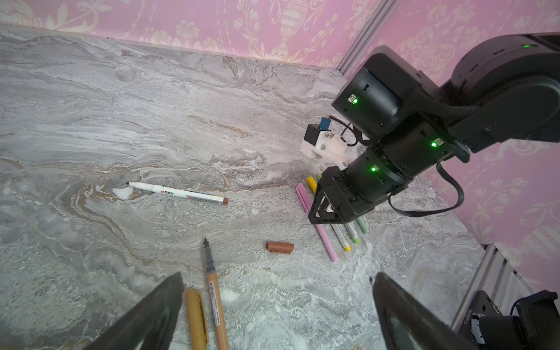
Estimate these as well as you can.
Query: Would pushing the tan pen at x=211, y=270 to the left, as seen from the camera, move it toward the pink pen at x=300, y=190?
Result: no
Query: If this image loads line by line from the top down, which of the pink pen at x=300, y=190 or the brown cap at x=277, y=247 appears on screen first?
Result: the pink pen
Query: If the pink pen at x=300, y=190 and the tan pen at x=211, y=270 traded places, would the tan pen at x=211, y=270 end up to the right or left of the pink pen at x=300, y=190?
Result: right
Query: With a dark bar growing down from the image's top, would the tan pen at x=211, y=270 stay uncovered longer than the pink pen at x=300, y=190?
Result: yes
